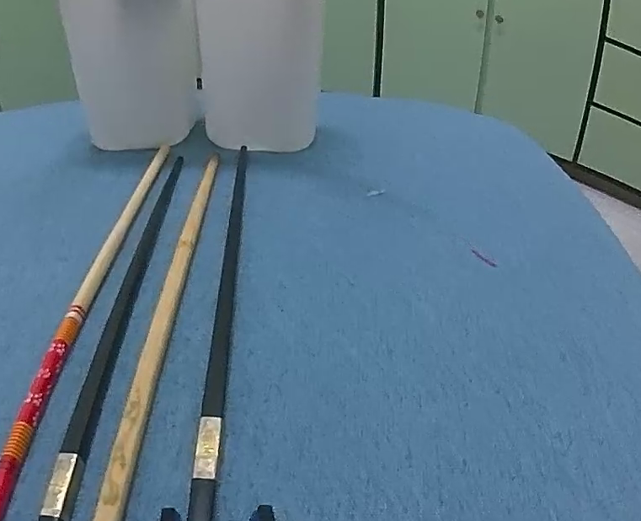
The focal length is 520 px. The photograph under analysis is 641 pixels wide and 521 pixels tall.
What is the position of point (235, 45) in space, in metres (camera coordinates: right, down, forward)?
(-0.040, -0.119, 0.264)

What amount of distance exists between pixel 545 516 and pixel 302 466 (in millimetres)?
73

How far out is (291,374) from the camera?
16.1 cm

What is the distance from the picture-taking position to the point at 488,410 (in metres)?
0.16

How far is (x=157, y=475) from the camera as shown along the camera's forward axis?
0.413 ft

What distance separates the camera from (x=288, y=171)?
283 millimetres

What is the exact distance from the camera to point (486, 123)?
39.9 centimetres

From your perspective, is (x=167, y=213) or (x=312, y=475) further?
(x=167, y=213)

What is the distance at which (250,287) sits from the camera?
196mm

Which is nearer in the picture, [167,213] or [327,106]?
[167,213]

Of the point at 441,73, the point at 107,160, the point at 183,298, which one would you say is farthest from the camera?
the point at 441,73

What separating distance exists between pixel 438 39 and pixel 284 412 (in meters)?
1.76

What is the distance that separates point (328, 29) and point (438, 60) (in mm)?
410

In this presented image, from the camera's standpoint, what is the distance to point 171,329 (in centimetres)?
17.3

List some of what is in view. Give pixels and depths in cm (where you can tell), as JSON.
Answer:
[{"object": "blue cloth", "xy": [468, 407], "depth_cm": 15.6}, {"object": "silver band", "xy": [208, 448]}]

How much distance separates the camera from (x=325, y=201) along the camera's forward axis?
25.8 cm

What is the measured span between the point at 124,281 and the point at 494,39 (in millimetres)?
1707

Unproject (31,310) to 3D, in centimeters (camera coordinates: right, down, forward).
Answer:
(-11.1, 1.6, 17.8)
